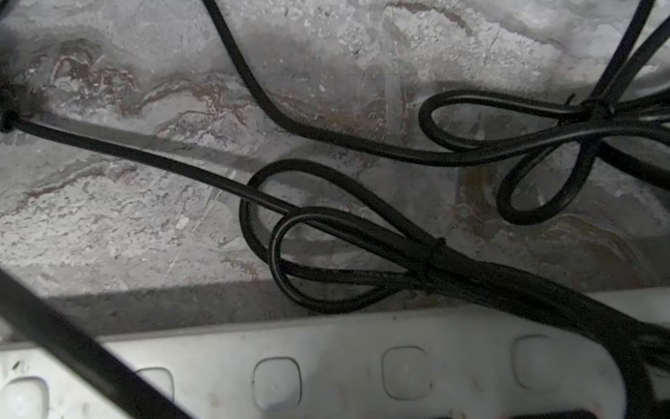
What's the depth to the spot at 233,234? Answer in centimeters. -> 17.5 cm
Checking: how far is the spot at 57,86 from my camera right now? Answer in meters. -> 0.184 m
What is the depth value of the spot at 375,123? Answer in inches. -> 7.6 in
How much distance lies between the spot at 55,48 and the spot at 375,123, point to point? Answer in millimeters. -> 151 mm
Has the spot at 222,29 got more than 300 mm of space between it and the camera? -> No
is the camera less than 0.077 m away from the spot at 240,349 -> No
